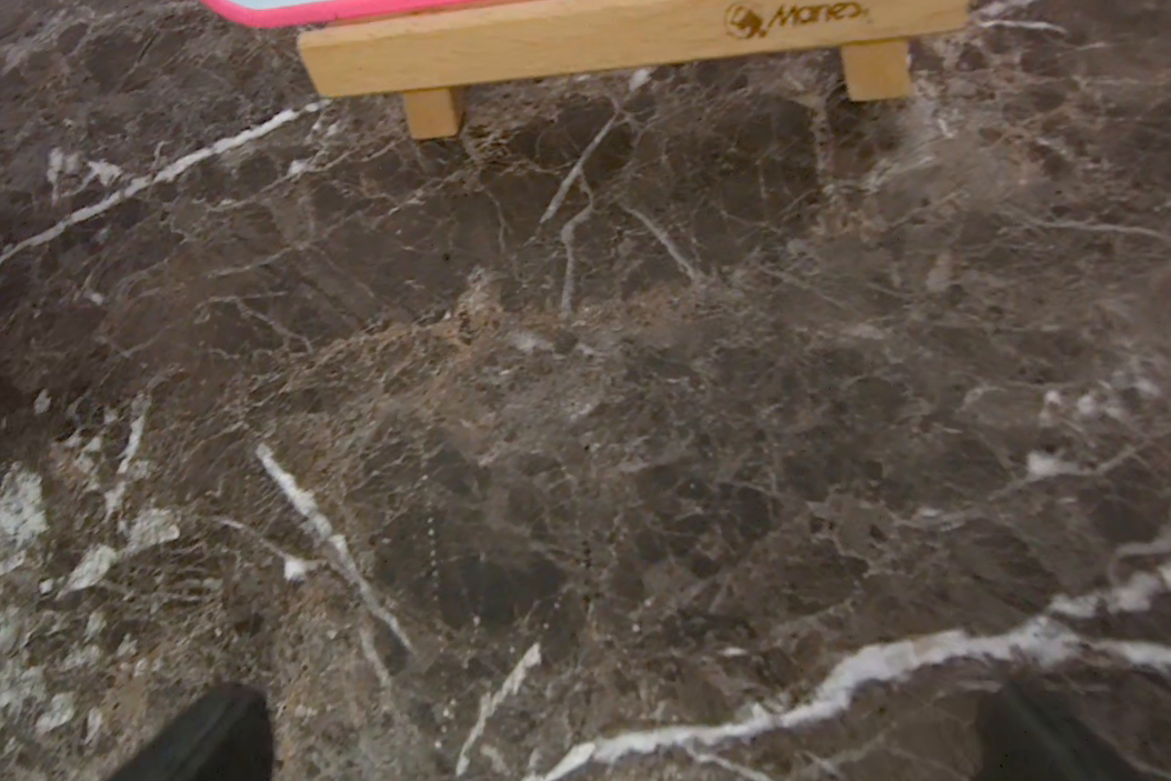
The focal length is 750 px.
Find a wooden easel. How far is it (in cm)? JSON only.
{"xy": [859, 3], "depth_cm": 19.3}
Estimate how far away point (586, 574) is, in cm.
21.5
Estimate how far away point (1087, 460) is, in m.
0.20
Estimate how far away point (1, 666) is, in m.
0.25
